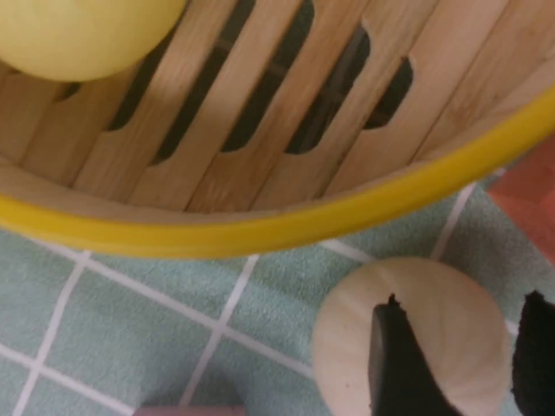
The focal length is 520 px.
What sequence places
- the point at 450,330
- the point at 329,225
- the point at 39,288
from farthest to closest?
the point at 39,288, the point at 450,330, the point at 329,225

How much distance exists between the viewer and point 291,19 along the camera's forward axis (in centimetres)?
14.0

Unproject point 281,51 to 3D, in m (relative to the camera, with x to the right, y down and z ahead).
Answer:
(0.001, -0.044, 0.149)

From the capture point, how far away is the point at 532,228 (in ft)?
0.48

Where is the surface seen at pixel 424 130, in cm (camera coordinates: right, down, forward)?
(3.7, -2.0, 13.5)

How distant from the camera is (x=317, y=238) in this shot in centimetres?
9.6

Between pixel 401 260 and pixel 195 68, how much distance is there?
7.7 cm

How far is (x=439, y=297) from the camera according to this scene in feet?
0.44

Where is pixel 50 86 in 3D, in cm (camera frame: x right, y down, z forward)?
(-6.1, -3.2, 13.8)

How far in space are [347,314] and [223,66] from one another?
7.4 centimetres

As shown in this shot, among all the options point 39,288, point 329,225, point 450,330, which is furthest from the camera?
point 39,288

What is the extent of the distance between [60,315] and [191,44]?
97mm

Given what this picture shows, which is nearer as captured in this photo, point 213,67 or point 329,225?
point 329,225

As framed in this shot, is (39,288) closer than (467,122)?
No

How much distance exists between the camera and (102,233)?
0.324ft

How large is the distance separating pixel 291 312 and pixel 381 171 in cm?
5.7

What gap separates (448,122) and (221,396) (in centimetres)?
10.9

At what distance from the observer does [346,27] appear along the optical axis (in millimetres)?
140

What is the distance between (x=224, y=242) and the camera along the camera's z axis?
0.10m

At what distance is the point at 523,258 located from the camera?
0.520 ft

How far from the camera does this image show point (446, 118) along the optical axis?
0.441 feet

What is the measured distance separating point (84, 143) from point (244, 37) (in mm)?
52

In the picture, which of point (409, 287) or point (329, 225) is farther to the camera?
point (409, 287)
